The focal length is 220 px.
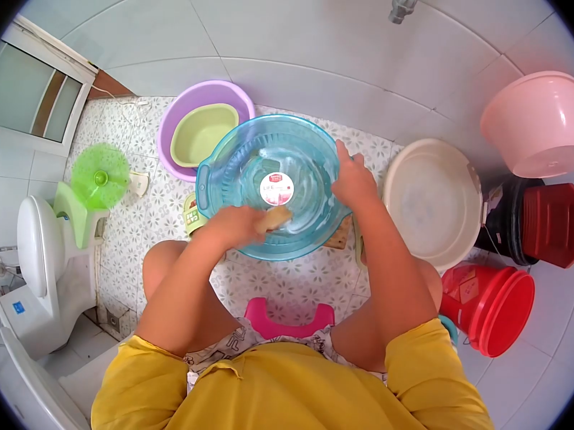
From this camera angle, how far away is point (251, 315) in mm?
677

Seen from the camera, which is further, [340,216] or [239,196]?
[239,196]

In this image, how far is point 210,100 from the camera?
65.4 centimetres

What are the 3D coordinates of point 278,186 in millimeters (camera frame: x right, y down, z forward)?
(-19, -67, 521)

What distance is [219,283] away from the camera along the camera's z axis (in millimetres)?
791

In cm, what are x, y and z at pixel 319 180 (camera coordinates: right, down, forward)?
(7.7, -8.2, 51.9)

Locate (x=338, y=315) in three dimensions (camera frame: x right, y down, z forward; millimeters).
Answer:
(201, 393, 786)

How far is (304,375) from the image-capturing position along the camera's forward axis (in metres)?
0.236

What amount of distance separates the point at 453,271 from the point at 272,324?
76.2 centimetres

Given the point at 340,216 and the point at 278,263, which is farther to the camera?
the point at 278,263

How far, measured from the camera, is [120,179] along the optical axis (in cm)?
70.4

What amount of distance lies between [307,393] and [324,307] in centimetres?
59.0

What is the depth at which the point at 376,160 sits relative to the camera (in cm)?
76.6

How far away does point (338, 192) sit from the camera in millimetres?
343

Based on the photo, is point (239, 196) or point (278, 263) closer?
point (239, 196)

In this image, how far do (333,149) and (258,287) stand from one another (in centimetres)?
58.7

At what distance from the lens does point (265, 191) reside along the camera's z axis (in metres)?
0.523

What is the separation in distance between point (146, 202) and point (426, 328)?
1020 millimetres

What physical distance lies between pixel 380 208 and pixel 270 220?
0.700ft

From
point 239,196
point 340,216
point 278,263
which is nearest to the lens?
point 340,216

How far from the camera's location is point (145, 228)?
830 mm

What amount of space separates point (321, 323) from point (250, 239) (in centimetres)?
50.7

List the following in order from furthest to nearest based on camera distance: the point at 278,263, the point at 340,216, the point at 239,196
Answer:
1. the point at 278,263
2. the point at 239,196
3. the point at 340,216
